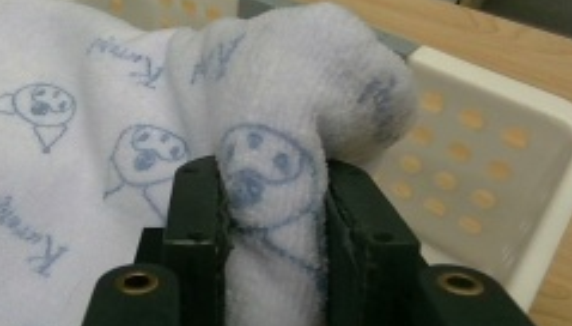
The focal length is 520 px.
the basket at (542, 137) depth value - 0.179 m
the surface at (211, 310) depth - 0.076 m
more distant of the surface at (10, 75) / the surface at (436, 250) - The surface at (436, 250)
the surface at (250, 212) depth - 0.089 m
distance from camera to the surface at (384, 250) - 0.076 m
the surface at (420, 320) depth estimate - 0.071 m
